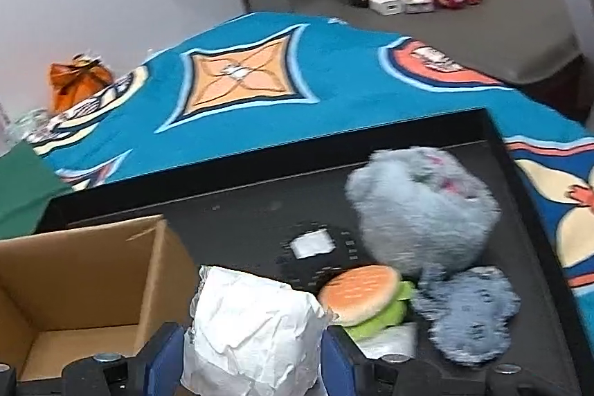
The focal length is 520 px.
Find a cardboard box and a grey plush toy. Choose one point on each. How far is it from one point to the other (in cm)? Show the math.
Cardboard box: at (36, 305), depth: about 34.7 cm
Grey plush toy: at (424, 212), depth: about 28.8 cm
Gap in the image plane: about 26.5 cm
Depth gap = 34.7 - 28.8 = 5.9 cm
Straight-line distance = sqrt(gap in the image plane^2 + depth gap^2) = sqrt(26.5^2 + 5.9^2) = 27.1 cm
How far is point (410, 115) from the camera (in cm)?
45.9
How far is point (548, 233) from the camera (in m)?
0.284
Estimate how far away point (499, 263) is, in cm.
31.3
